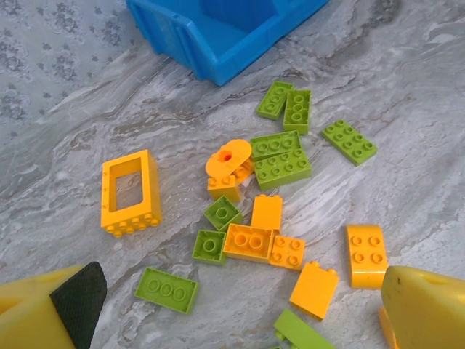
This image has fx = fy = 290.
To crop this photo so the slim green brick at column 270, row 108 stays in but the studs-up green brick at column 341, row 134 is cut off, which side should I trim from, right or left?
right
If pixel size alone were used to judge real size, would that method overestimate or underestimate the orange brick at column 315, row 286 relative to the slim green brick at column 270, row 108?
overestimate
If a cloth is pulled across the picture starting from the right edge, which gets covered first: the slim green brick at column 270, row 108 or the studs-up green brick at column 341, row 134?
the studs-up green brick
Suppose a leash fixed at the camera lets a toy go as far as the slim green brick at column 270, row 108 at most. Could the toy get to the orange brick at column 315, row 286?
yes
